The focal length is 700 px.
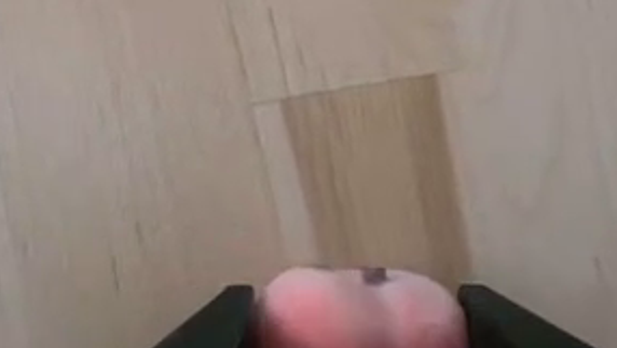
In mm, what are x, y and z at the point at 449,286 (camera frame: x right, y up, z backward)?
(26, -20, -127)

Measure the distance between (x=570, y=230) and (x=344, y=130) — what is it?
0.048 m

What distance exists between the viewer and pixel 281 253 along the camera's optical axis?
0.402ft

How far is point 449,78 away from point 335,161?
0.095 feet

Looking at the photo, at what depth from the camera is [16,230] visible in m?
0.115

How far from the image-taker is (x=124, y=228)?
0.389 feet

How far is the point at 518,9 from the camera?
5.68 inches

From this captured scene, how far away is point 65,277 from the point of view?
11.5 centimetres

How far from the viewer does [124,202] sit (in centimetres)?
12.0

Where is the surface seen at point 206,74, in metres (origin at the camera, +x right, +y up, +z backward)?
(-0.019, 0.018, -0.128)

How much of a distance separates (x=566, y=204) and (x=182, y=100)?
7.6cm

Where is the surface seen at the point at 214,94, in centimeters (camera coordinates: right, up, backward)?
(-1.7, 1.4, -12.8)

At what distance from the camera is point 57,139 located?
12.0 centimetres

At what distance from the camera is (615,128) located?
0.142 metres

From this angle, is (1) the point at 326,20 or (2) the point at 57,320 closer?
(2) the point at 57,320

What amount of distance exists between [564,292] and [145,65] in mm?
88

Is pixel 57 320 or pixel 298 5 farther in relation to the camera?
pixel 298 5

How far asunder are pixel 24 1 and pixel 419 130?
0.248 feet

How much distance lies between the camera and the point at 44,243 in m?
0.115
